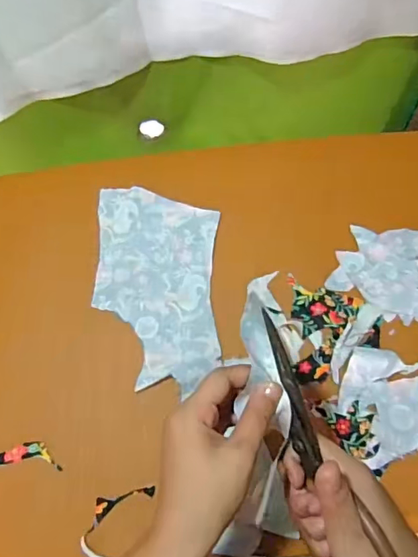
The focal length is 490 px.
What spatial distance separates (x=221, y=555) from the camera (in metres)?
0.48

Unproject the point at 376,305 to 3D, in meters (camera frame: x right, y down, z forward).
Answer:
(0.198, 0.031, 0.574)

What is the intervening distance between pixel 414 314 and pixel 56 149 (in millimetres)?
736

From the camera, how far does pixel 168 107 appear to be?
3.047ft

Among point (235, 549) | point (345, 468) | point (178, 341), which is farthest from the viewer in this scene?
point (178, 341)

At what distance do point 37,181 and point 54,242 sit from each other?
0.314 ft

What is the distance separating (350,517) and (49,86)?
752 millimetres

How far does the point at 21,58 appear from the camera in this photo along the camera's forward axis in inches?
28.29

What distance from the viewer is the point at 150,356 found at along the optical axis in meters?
0.56

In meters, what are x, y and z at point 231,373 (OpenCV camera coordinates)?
(0.015, 0.062, 0.325)

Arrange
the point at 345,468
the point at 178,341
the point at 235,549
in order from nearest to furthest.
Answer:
the point at 345,468 < the point at 235,549 < the point at 178,341

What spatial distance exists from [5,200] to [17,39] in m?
0.23

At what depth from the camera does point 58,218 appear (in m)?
0.74

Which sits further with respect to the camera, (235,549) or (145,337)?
(145,337)

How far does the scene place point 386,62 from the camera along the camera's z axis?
2.912 ft

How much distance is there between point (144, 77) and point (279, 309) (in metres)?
0.51

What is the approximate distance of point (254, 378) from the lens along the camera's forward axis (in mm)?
324

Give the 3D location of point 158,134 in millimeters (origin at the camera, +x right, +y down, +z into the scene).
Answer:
(-105, -299, 999)

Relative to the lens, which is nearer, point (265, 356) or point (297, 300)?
point (265, 356)

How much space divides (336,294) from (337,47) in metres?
0.47

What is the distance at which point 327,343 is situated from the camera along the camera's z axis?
0.56m

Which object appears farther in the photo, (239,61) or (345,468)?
(239,61)

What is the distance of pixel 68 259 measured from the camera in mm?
726
